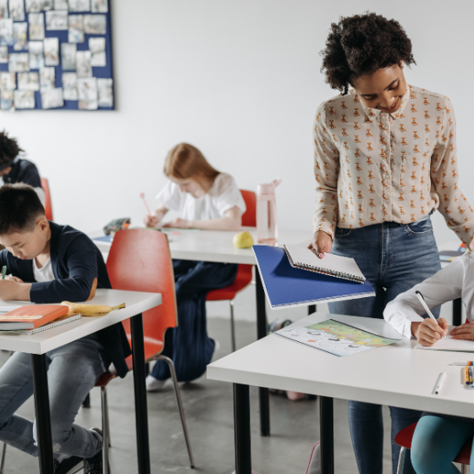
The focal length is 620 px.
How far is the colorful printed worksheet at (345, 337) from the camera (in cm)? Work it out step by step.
Opposite edges: (277, 331), (398, 340)
Actual span parallel to the image plane: about 29.6 cm
Span in the image = sqrt((398 - 277)^2 + (340 - 331)^2) = 121 px
Distance from the camera = focal length * actual span / span in the image = 620 * 29.6 / 121 = 151.7 cm
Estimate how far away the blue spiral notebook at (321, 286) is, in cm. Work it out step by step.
Opposite edges: (266, 295), (369, 282)
Actual span parallel to the image plane: about 26.6 cm
Span in the image = sqrt((369 - 266)^2 + (295 - 282)^2) = 104 px
Distance from the camera = focal length * actual span / span in the image = 620 * 26.6 / 104 = 158.6 cm
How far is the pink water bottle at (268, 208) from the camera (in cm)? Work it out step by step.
Opposite edges: (273, 180), (269, 245)
Actual span parallel to the image plane: about 28.7 cm
Span in the image = sqrt((273 - 269)^2 + (245 - 180)^2) = 65 px
Distance from the camera = focal length * actual span / span in the image = 620 * 28.7 / 65 = 273.8 cm
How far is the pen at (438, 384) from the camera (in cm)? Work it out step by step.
Opposite edges: (444, 371), (434, 394)
Actual span parallel to the image plane: about 4.8 cm
Span in the image = sqrt((444 - 434)^2 + (394 - 371)^2) = 25 px
Distance from the camera = focal length * actual span / span in the image = 620 * 4.8 / 25 = 119.0 cm
